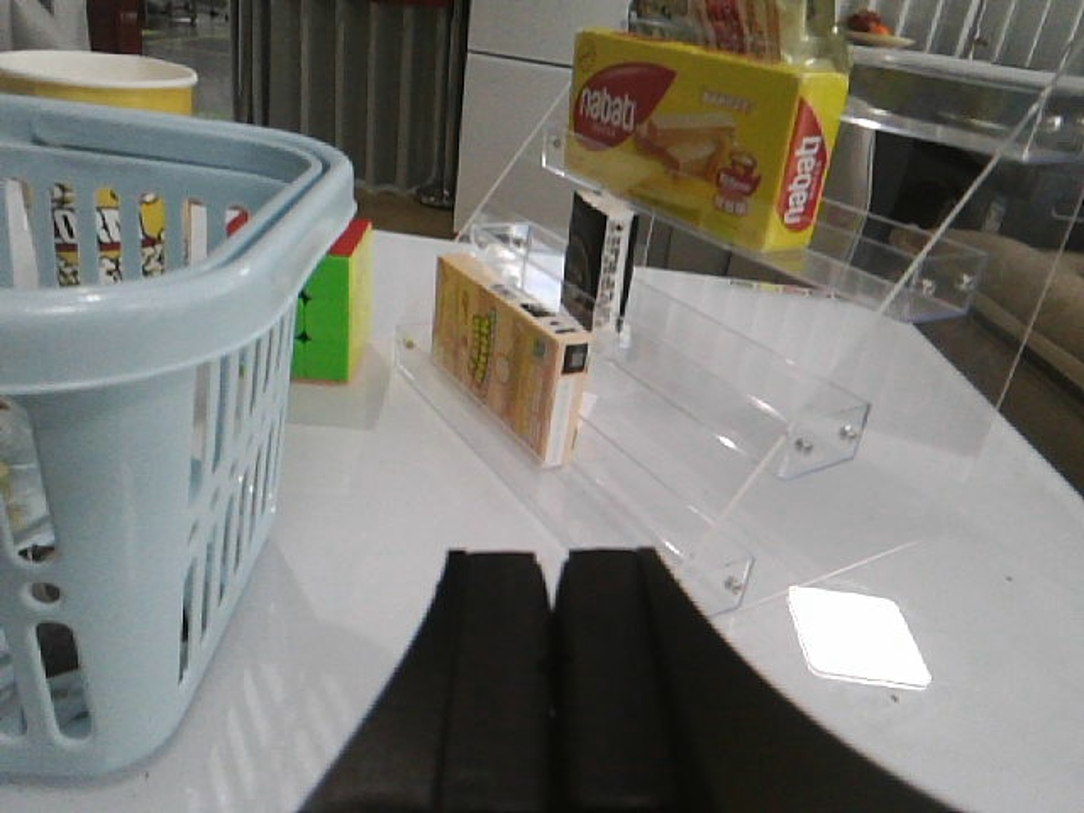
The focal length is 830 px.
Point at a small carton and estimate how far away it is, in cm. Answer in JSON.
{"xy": [708, 136], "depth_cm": 46.6}
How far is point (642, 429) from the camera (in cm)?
56.9
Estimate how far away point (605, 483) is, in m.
0.498
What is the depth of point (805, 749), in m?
0.072
